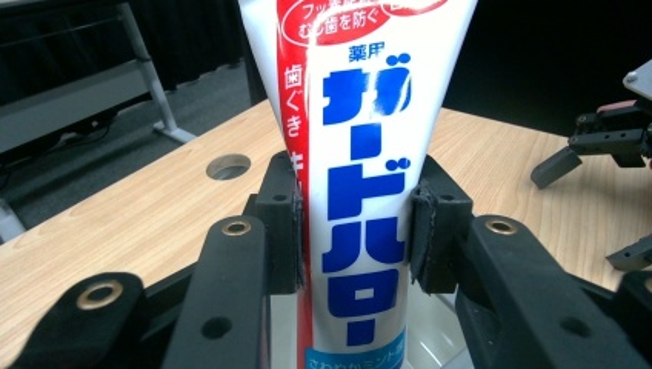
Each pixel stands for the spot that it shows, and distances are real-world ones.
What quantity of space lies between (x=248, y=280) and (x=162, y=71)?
90.46 inches

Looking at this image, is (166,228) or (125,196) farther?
(125,196)

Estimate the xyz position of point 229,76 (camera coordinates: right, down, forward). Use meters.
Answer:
(-0.659, -0.744, 2.277)

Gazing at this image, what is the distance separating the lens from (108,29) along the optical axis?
168.9 centimetres

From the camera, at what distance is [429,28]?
0.255ft

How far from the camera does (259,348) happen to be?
0.157ft

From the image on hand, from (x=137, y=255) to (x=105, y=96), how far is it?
1482 millimetres

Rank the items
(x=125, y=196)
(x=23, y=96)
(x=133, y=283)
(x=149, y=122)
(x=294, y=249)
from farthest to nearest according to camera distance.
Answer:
(x=149, y=122) > (x=23, y=96) > (x=125, y=196) > (x=294, y=249) > (x=133, y=283)

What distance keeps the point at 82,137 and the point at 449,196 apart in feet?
7.101

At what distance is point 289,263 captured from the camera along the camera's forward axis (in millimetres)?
82

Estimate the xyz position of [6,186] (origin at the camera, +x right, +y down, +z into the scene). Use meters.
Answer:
(-1.422, 0.009, 1.477)

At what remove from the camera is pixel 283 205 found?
78mm

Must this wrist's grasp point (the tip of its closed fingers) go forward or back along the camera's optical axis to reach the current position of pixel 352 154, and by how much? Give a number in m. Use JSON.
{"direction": "back", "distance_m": 0.023}

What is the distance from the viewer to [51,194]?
141.7cm

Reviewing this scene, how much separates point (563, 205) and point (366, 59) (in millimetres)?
304

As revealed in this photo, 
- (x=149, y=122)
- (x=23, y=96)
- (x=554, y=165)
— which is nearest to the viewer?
(x=554, y=165)

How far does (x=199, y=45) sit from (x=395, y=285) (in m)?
2.409

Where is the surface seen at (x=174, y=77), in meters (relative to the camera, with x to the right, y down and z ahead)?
(-0.956, -0.676, 2.093)

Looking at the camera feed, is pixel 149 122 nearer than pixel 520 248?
No

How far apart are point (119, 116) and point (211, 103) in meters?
0.542

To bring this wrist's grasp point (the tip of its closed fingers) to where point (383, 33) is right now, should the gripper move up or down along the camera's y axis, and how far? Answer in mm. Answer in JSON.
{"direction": "up", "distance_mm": 31}

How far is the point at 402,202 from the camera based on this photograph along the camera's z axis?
0.089m

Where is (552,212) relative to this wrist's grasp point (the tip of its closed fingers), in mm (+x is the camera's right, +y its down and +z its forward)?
(195, 29, 184)

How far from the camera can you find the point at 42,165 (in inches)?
62.51

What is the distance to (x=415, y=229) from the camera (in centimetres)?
9.0

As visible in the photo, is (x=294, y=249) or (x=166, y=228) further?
(x=166, y=228)

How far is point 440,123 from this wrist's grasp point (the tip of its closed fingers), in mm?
345
